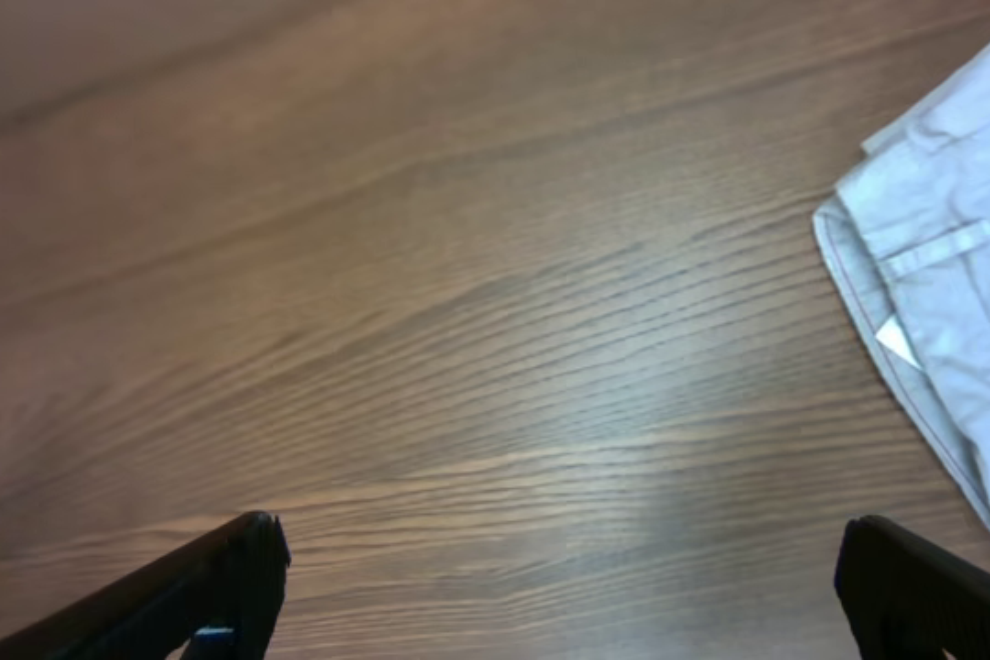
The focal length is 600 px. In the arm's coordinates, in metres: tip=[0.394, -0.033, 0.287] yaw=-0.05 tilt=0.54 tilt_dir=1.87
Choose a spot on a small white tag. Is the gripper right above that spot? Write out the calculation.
Small white tag: at (890, 336)
Going straight down, the gripper lands at: (654, 416)
Offset right in the image ~ 0.135 m
Offset up in the image ~ 0.050 m
Image right, in the arm's axes = (cos(yaw), sin(yaw)) = (cos(-0.05), sin(-0.05)) = (0.999, -0.050)
Image up, in the arm's axes = (-sin(yaw), cos(yaw)) = (0.050, 0.999)
Move = offset right * image right + offset up * image up = 0.135 * (0.999, -0.050) + 0.050 * (0.050, 0.999) = (0.137, 0.043) m
Target = tip + move = (0.394, -0.033) + (0.137, 0.043) = (0.531, 0.010) m
Length of the move = sqrt(0.137**2 + 0.043**2) = 0.144 m
Lined up (within 0.02 m)? 0.144 >= 0.02, so no
